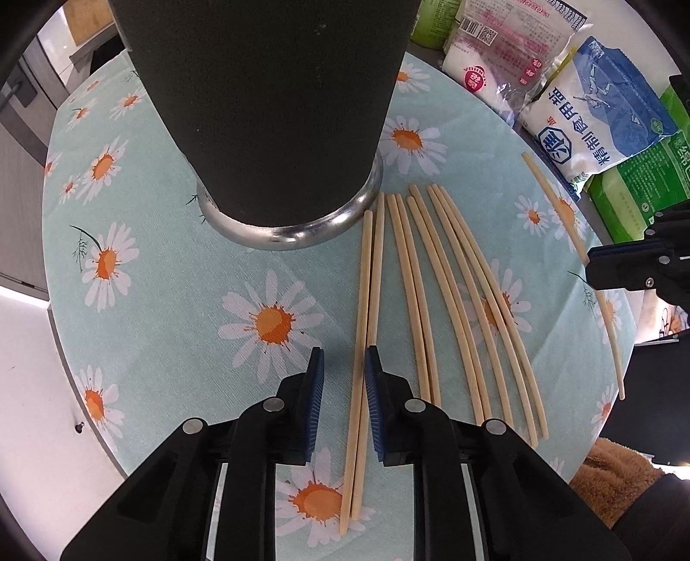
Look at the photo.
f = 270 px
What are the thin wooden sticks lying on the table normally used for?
Picking up food
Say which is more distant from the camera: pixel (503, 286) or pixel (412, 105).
Pixel (412, 105).
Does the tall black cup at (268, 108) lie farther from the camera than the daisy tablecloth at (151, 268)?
No.
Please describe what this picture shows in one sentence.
A black gripper is positioned over several wooden chopsticks on a floral tablecloth, beside a tall dark container with a metallic rim, while another gripper at the right holds a single chopstick and packaged goods sit in the background.
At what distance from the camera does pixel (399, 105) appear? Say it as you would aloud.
Seven inches.
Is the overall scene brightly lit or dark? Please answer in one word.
Bright
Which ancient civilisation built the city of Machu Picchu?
The Inca
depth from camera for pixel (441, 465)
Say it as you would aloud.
Two inches.
